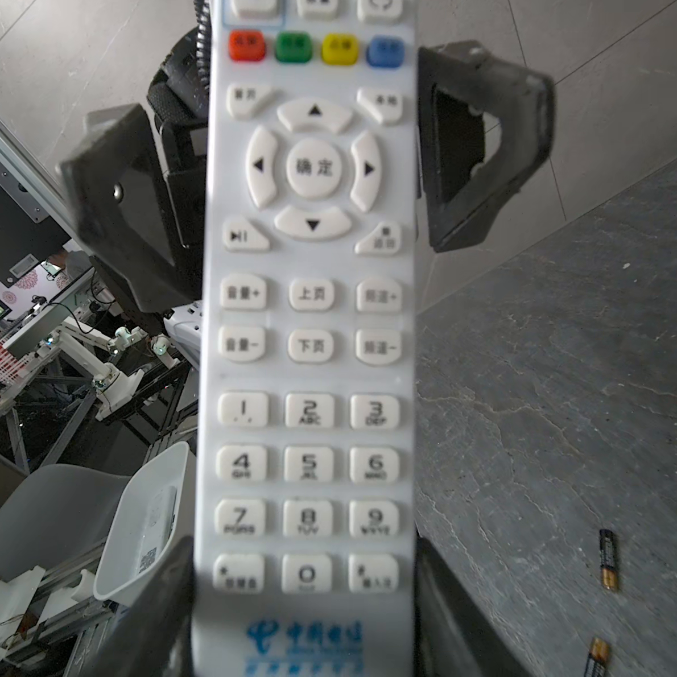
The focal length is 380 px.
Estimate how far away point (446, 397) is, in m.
0.538
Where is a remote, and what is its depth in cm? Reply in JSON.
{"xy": [309, 349], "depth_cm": 7.5}
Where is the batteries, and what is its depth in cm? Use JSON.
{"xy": [596, 656], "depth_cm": 28.0}
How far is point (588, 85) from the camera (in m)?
0.619
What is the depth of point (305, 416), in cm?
7.5
